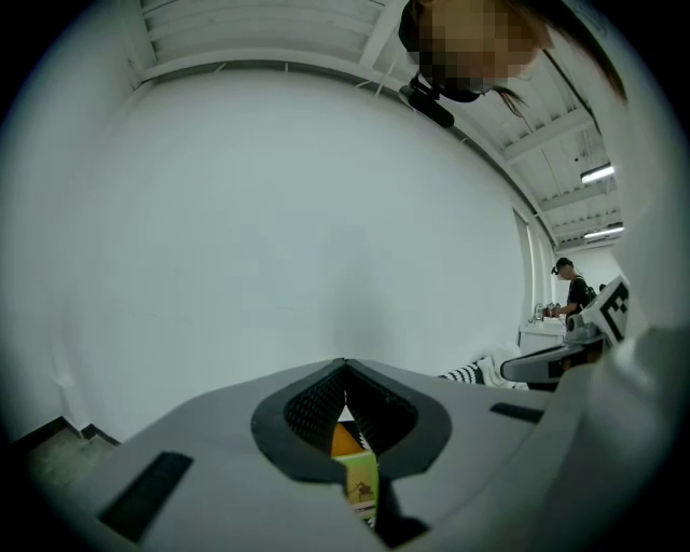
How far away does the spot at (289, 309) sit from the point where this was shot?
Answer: approx. 571 millimeters
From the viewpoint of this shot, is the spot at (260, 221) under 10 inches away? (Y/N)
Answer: N
